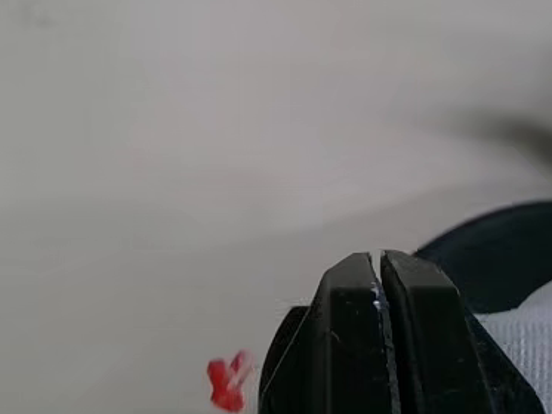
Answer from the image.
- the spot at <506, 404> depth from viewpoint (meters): 0.061
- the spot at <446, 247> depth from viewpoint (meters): 0.144
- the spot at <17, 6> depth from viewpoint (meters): 0.194
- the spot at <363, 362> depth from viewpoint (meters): 0.063
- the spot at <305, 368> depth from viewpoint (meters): 0.065
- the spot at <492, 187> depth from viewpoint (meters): 0.160
